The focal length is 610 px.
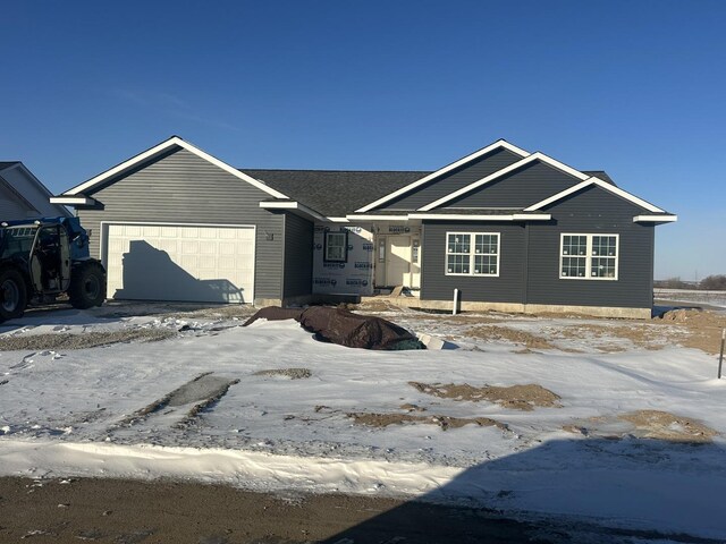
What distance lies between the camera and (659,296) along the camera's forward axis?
4078 centimetres

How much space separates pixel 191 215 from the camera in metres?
20.3

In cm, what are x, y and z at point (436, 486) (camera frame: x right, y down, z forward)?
(59, 174, 496)

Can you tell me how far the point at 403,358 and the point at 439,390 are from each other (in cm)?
201

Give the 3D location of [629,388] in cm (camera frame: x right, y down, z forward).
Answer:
(373, 163, 862)

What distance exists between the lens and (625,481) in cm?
514

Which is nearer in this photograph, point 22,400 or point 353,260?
point 22,400

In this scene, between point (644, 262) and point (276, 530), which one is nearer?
point (276, 530)

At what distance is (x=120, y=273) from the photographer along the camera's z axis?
20.5 m

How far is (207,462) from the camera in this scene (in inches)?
211

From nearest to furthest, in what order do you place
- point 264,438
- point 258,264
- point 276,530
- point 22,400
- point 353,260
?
point 276,530
point 264,438
point 22,400
point 258,264
point 353,260

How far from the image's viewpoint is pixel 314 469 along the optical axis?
5.25 meters

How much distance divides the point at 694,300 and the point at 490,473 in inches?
1401

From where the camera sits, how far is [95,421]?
651cm

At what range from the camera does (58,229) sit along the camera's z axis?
52.2 ft

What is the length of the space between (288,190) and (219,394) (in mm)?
20229

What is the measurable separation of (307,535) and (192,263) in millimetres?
17171

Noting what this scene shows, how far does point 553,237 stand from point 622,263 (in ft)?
7.87

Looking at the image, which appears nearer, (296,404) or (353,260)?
(296,404)

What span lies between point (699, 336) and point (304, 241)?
13.4 meters

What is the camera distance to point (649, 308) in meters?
20.3

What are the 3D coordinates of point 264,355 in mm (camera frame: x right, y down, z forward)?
(-1635, 1390, 10234)

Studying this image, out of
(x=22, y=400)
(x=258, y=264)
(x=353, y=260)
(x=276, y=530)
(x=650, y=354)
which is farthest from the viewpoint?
(x=353, y=260)
